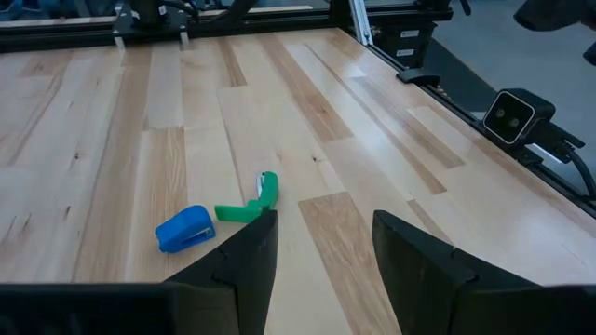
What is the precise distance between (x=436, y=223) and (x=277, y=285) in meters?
0.135

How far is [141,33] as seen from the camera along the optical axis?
0.508 metres

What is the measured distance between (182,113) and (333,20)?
1.323 ft

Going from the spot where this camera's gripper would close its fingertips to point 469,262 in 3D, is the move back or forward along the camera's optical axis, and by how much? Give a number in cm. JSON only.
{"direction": "back", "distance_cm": 4.2}

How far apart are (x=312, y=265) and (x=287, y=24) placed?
1.700 ft

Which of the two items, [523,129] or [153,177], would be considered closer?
[153,177]

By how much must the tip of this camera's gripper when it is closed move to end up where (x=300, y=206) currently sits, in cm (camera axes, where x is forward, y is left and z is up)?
(14.2, 1.0, -1.1)

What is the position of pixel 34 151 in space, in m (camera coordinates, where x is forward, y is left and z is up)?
(0.296, 0.263, 0.019)

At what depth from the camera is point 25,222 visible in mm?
230

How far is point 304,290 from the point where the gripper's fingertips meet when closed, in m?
0.105

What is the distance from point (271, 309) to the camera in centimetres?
18.7

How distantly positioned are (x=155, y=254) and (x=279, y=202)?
0.101 metres

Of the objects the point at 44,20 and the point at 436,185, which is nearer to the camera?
the point at 436,185

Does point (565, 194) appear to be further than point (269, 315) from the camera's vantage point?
Yes

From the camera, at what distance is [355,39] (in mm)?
568

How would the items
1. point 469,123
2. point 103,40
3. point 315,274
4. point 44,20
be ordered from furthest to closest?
point 44,20 → point 103,40 → point 469,123 → point 315,274

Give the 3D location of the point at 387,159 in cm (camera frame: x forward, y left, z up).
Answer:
(30.0, -8.7, 1.1)

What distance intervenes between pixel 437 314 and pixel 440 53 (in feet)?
9.552

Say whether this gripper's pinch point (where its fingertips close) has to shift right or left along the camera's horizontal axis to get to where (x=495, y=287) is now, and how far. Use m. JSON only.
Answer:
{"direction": "right", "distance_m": 0.027}

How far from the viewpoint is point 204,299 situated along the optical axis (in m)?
0.043

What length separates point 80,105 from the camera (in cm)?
36.3

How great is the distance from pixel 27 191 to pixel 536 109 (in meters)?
0.462

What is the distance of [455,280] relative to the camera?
6.0cm

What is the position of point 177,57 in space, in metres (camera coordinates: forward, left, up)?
(0.483, 0.197, 0.182)

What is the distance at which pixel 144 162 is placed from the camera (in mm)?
288

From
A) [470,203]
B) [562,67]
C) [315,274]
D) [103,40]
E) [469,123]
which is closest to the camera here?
[315,274]

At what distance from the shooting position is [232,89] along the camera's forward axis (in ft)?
1.323
